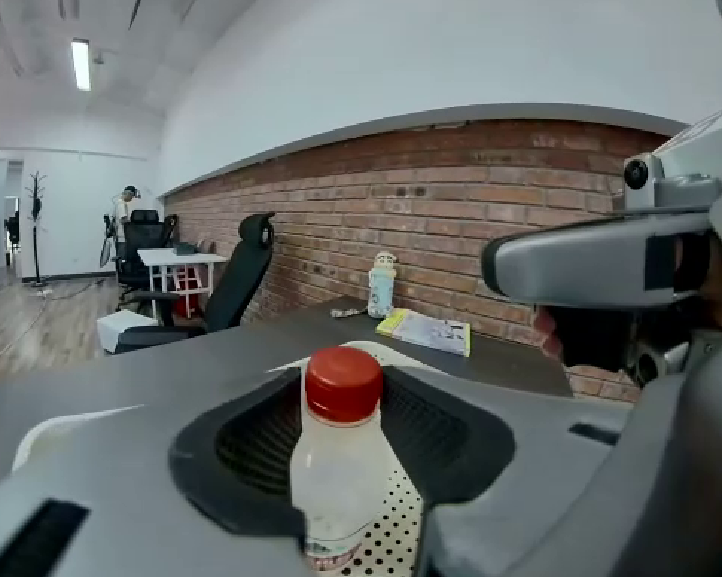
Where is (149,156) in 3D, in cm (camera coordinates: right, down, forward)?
(-374.0, -226.5, 256.6)

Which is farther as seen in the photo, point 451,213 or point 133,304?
point 133,304

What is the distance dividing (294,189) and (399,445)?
47.43 inches

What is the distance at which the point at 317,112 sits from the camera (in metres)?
0.757

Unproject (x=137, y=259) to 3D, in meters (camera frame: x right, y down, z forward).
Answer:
(-2.474, -0.252, 1.806)

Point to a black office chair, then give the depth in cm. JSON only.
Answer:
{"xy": [238, 274], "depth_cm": 96.8}

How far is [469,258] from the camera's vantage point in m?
0.697

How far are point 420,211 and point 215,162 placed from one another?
5.151 feet

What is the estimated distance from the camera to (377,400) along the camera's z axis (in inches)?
3.93

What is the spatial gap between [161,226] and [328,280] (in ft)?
9.196

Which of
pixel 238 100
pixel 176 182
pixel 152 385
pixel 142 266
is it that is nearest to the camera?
pixel 152 385

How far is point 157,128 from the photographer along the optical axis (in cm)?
247.7

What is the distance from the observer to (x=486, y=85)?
444 millimetres

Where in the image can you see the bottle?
(340, 460)

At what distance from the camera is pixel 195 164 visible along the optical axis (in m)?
1.563

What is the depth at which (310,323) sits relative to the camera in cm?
67.5

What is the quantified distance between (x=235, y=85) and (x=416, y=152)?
151.0cm

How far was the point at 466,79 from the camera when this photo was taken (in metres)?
0.465

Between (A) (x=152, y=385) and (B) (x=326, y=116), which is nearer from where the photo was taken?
(A) (x=152, y=385)
